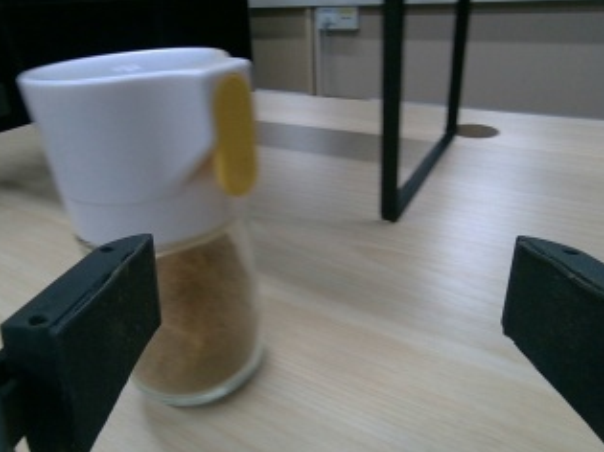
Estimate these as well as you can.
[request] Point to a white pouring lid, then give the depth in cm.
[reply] (x=139, y=131), 14.0 centimeters
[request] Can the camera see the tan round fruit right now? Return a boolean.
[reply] false
